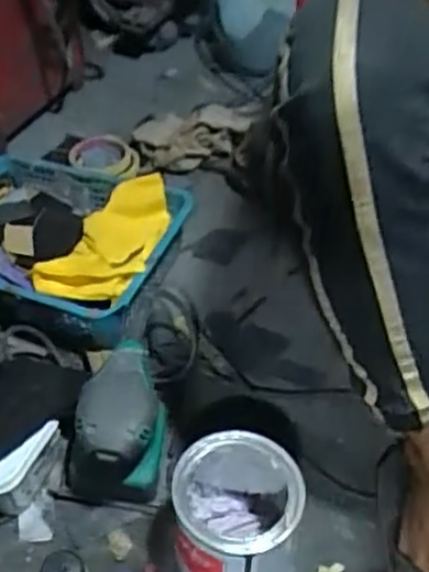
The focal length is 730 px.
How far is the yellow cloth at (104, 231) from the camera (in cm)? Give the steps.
Edge pixels: (38, 292), (160, 175)
True size: about 20.3 cm
Size in the image = sqrt((160 - 38)^2 + (292 - 175)^2) = 169 px
Distance from the camera = focal length * true size / size in the image = 730 * 20.3 / 169 = 87.7 cm
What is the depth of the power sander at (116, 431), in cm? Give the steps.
Edge pixels: (127, 341), (109, 500)
True size: about 15.4 cm
Size in the image = sqrt((127 - 109)^2 + (500 - 341)^2) = 160 px
Distance from the camera = focal length * true size / size in the image = 730 * 15.4 / 160 = 70.3 cm
